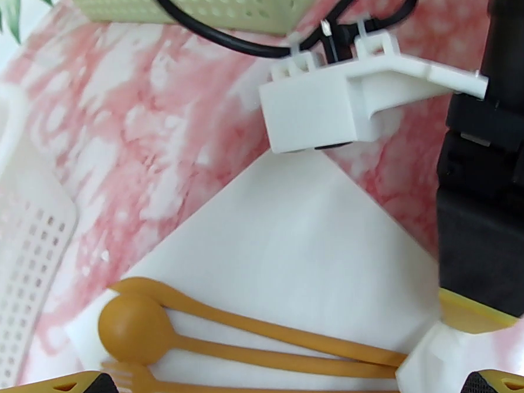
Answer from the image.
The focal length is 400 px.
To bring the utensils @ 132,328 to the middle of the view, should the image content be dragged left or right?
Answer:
right
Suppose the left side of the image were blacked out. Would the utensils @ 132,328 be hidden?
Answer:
yes
